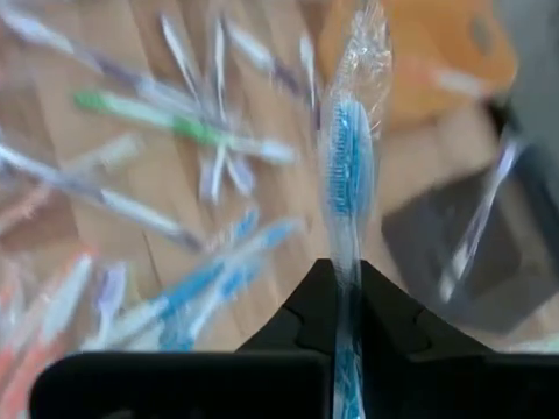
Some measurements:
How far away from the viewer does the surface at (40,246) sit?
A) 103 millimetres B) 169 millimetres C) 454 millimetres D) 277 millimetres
D)
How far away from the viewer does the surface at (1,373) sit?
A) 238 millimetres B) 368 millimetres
A)
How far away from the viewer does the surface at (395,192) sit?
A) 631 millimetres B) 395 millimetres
B)
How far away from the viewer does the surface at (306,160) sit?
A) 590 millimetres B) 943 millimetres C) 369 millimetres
C)
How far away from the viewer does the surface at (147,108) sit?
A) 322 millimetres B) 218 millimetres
A)
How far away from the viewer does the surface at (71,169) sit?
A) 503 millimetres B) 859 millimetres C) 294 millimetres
C)
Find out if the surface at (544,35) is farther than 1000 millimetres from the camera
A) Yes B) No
A)
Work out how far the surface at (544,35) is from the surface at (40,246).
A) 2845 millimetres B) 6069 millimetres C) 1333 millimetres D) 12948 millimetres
A)
